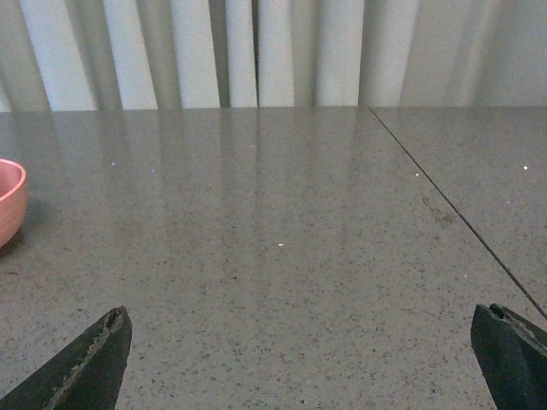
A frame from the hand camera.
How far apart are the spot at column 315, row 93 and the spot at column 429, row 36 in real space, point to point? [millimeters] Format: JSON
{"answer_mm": 197}
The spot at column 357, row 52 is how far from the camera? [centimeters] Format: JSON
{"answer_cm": 68.0}
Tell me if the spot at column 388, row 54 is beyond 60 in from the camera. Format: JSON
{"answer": false}
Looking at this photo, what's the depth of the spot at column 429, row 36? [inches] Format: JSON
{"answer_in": 27.0}
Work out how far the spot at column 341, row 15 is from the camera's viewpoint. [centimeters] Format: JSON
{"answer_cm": 64.2}
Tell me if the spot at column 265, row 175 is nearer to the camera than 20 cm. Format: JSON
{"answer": false}
